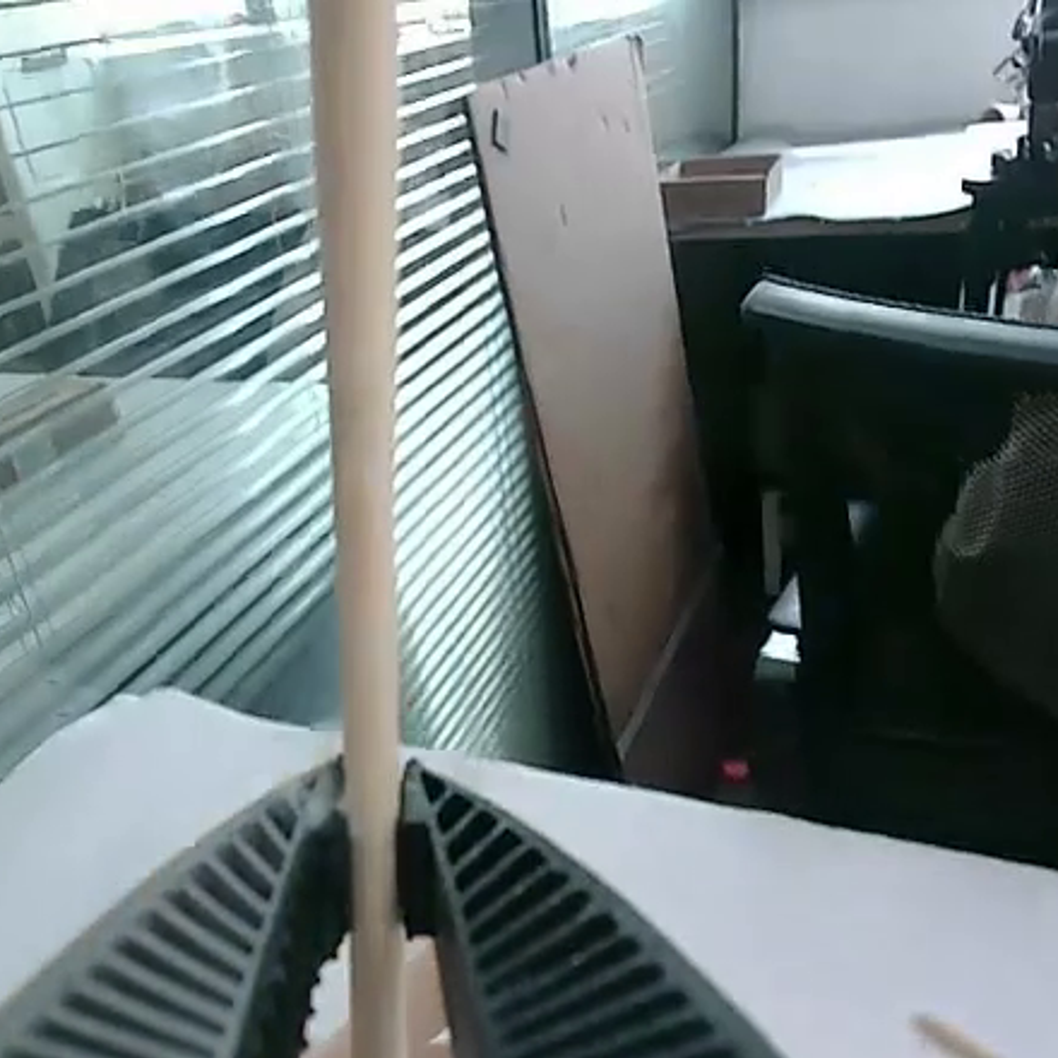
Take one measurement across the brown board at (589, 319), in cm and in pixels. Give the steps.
Physical span ≈ 72.7 cm
Endpoints: (550, 61), (646, 693)
Span in the image = sqrt((646 - 550)^2 + (693 - 61)^2) = 639 px
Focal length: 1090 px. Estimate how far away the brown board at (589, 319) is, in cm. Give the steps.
Depth = focal length * physical span / span in the image = 1090 * 72.7 / 639 = 124.0 cm
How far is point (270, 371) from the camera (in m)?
0.770
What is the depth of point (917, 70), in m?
1.801
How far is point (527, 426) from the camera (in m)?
1.137
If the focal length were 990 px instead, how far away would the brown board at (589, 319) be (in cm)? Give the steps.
Depth = focal length * physical span / span in the image = 990 * 72.7 / 639 = 112.6 cm
